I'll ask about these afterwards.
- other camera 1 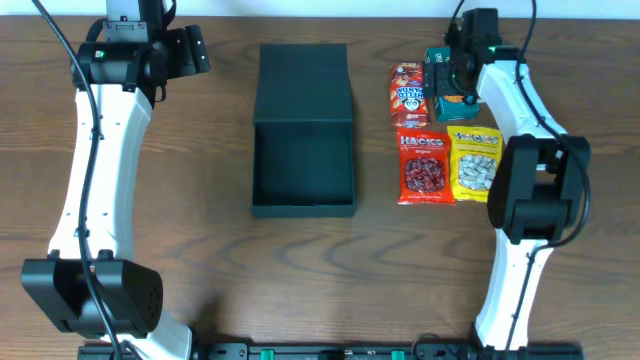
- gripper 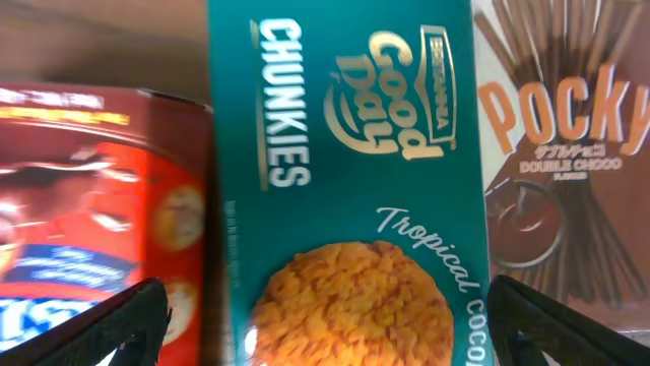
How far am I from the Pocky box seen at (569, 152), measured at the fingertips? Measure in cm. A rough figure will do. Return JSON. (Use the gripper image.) {"value_cm": 10}
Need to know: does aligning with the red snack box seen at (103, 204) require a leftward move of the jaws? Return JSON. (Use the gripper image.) {"value": true}
